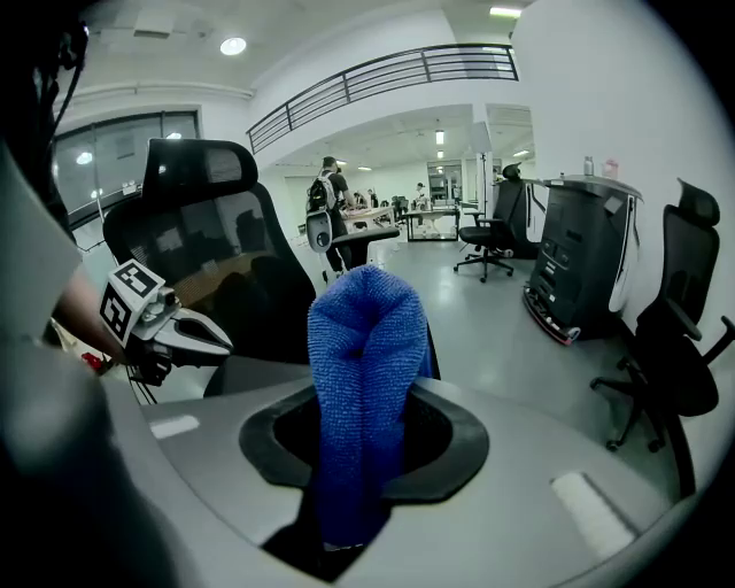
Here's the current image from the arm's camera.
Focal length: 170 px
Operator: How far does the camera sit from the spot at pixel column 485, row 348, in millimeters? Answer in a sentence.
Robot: From the lens, the spot at pixel column 485, row 348 is about 976 millimeters away.
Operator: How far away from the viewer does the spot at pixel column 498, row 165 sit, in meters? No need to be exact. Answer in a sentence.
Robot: Along the camera's viewing axis, the spot at pixel column 498, row 165 is 4.61 meters out.
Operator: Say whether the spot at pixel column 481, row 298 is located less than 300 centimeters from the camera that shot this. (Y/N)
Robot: Y
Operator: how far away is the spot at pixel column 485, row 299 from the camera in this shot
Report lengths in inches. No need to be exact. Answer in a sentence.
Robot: From the lens, the spot at pixel column 485, row 299 is about 55 inches away.
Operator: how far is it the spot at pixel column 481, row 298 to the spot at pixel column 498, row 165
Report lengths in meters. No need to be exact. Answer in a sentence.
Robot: The spot at pixel column 481, row 298 and the spot at pixel column 498, row 165 sit about 6.65 meters from each other.
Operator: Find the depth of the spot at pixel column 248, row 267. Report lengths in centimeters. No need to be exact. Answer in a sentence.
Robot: The camera is separated from the spot at pixel column 248, row 267 by 43 centimeters.
